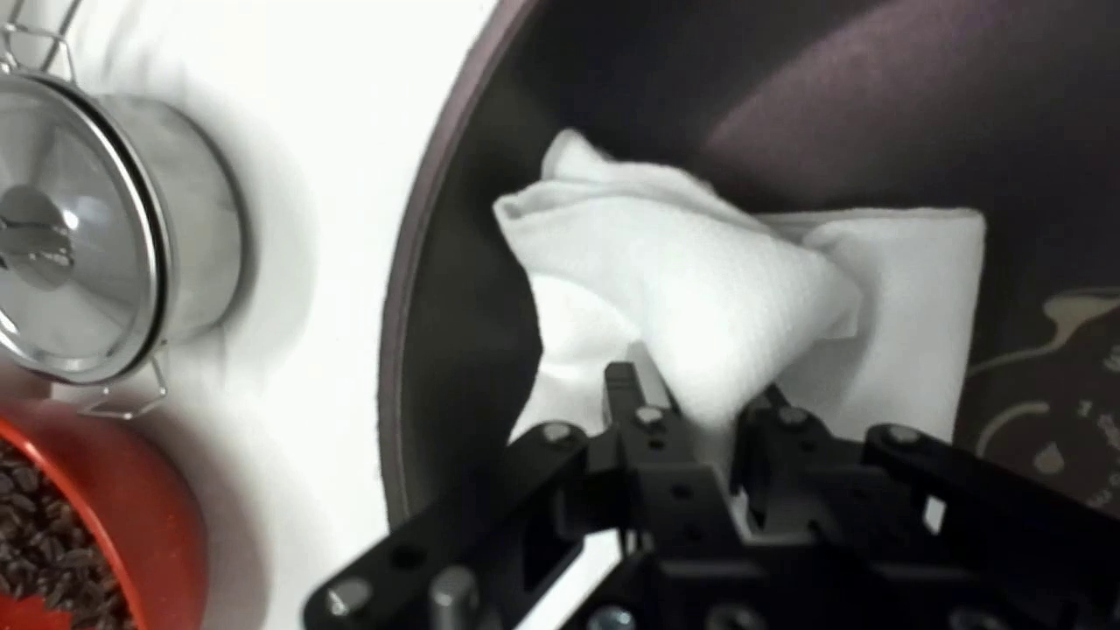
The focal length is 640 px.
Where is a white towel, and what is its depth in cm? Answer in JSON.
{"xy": [818, 300], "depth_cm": 14.3}
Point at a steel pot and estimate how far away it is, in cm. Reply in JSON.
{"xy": [118, 199], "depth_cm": 19.9}
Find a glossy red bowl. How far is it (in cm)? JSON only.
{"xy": [122, 486], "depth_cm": 23.8}
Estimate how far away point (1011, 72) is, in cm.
14.5
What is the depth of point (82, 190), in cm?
20.3
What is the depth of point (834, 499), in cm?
9.7
